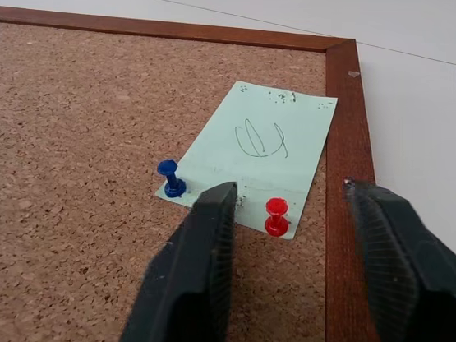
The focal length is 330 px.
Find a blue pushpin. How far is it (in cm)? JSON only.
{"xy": [171, 179], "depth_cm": 10.9}
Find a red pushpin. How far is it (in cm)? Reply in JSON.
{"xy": [277, 216], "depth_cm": 10.2}
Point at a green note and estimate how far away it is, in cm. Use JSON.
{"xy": [261, 150], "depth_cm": 13.0}
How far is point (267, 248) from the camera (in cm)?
10.1
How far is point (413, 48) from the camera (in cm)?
22.3
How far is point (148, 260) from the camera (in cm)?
9.6
